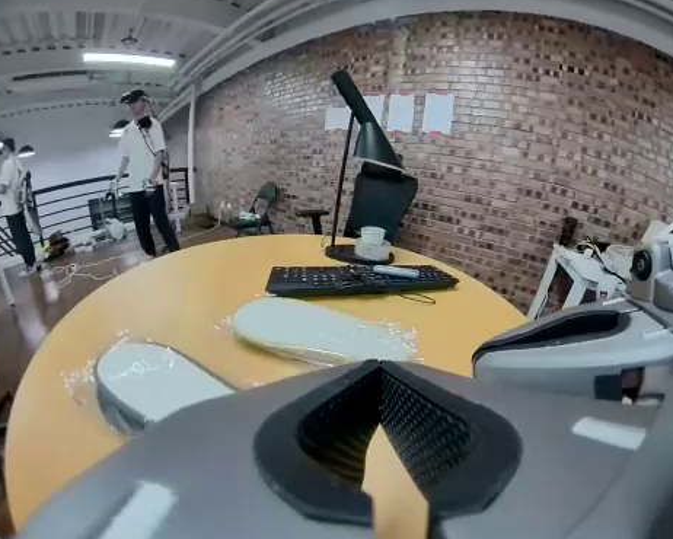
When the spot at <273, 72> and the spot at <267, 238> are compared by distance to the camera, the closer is the spot at <267, 238>.
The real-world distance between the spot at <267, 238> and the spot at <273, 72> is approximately 259 centimeters.
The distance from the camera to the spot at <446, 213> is 147 centimeters.
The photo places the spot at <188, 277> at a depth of 52 centimeters.
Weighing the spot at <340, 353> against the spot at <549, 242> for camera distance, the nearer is the spot at <340, 353>.
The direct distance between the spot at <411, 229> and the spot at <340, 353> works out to 158 centimeters.
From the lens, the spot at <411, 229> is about 169 centimeters away.
